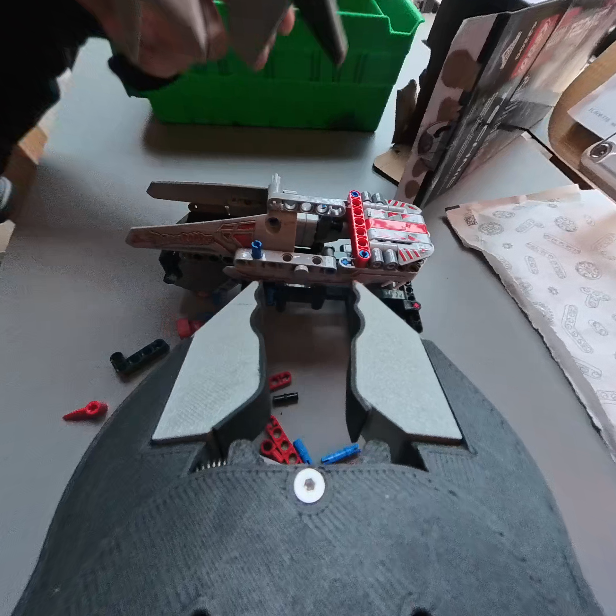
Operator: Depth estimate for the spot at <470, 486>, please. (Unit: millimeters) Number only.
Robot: 53
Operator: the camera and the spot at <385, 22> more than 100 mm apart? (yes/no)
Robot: Yes.
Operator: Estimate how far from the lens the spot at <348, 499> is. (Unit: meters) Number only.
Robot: 0.048
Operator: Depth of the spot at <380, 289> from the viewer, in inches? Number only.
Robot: 6.4
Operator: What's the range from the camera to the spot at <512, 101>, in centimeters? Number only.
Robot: 22.7
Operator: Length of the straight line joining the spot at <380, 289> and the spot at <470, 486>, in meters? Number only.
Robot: 0.121
